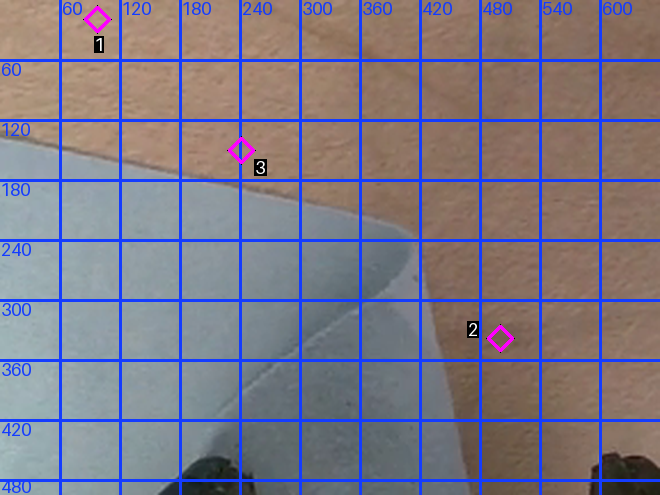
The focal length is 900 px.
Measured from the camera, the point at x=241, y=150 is nine centimetres away.
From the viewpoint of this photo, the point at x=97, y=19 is nine centimetres away.
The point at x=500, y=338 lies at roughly ten centimetres from the camera.
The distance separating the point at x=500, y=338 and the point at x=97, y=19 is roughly five centimetres.
